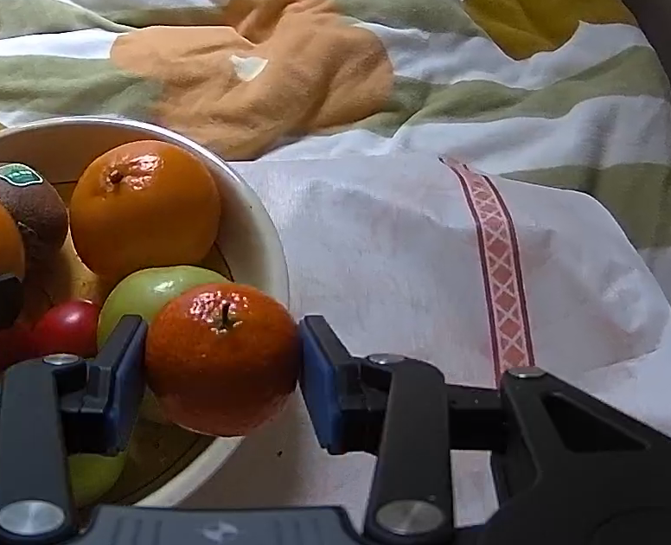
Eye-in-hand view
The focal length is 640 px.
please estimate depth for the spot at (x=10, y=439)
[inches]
2.9in
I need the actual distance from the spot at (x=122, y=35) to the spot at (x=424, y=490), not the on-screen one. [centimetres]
63.9cm
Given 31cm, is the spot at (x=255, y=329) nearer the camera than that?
yes
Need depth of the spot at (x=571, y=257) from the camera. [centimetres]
26.9cm
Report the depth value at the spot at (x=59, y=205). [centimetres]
24.5cm
